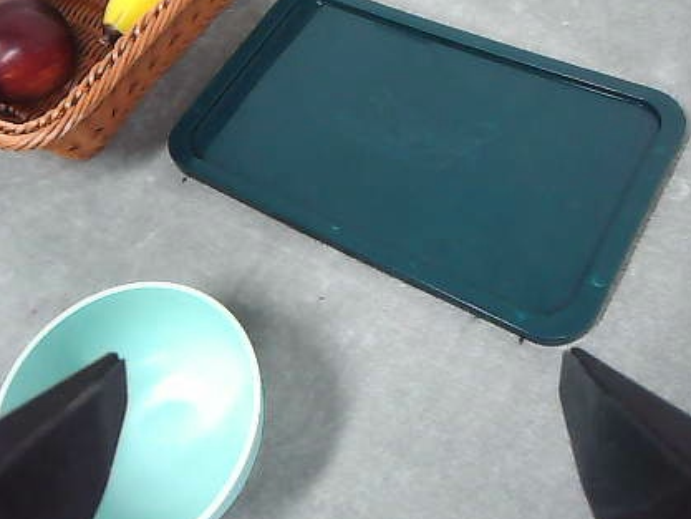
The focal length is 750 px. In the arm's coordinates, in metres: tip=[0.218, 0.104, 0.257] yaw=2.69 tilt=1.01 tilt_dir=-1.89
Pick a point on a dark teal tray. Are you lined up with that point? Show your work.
Dark teal tray: pixel (430, 156)
Where the gripper would land if lowered vertically: below the image
Gap right in the image ≈ 0.006 m
Gap up in the image ≈ 0.219 m
Image right, in the arm's axes = (cos(yaw), sin(yaw)) = (cos(2.69), sin(2.69)) = (-0.900, 0.436)
Image up, in the arm's axes = (-sin(yaw), cos(yaw)) = (-0.436, -0.900)
Move = gap right · image right + gap up · image up = 0.006 · (-0.900, 0.436) + 0.219 · (-0.436, -0.900) = (-0.101, -0.194) m
Target = tip + move = (0.218, 0.104) + (-0.101, -0.194) = (0.117, -0.090) m
Distance to move = √((-0.101)² + (-0.194)²) = 0.219 m
Lined up (within 0.02 m)? 0.219 ≥ 0.02, so no
